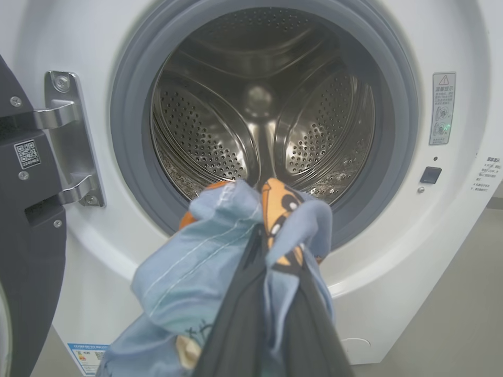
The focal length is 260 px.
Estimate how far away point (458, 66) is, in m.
0.255
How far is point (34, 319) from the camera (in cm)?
22.1
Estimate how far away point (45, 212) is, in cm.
22.2
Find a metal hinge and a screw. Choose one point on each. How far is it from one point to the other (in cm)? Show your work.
Metal hinge: pixel (59, 119), depth ~ 21.3 cm
Screw: pixel (62, 82), depth ~ 21.4 cm
Offset across the image ~ 3.2 cm
Depth offset = 21.4 - 21.3 = 0.1 cm
Straight-line distance = sqrt(offset across the image**2 + depth offset**2) = sqrt(3.2**2 + 0.1**2) = 3.2 cm
